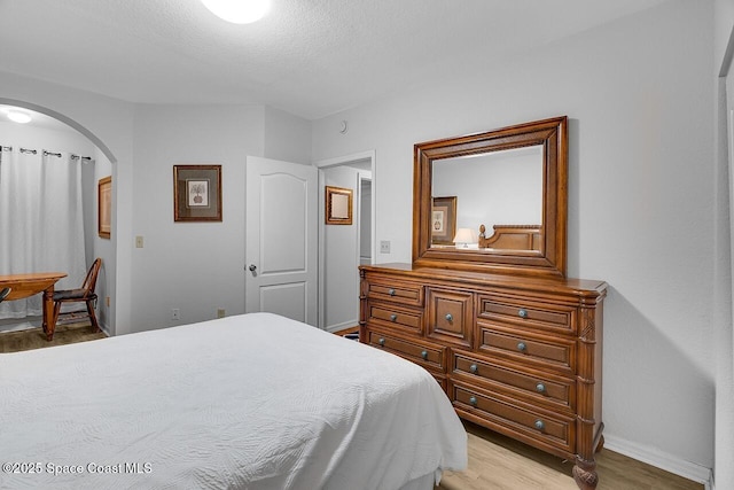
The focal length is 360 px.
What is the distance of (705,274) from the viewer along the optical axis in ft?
5.92

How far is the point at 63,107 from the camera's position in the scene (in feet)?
10.4

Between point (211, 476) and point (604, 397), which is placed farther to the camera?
point (604, 397)

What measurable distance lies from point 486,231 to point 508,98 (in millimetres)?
943

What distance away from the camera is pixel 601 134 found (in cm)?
211

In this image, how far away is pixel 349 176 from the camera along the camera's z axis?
4.64m

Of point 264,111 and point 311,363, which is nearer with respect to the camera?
point 311,363

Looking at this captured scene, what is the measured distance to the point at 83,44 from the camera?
2.45 metres

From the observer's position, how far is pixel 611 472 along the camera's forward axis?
190cm

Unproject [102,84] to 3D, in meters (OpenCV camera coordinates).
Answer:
(-2.33, -1.41, 3.13)

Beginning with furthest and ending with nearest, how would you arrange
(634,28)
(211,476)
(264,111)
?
(264,111)
(634,28)
(211,476)

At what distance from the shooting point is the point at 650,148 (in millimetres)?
1954

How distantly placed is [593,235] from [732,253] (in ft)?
2.48

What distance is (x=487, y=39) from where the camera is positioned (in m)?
2.29

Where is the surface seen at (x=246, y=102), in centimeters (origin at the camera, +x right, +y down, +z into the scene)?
(-122, -143, 358)

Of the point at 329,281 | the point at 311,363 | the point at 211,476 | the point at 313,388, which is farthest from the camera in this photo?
the point at 329,281

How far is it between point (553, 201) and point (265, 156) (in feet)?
8.94

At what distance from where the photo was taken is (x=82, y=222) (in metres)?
4.82

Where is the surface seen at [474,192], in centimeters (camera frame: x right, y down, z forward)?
(79, -39, 262)

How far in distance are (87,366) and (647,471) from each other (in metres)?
2.76

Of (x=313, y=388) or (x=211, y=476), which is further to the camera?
(x=313, y=388)

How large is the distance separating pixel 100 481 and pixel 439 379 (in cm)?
187

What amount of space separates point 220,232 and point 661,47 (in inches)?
145
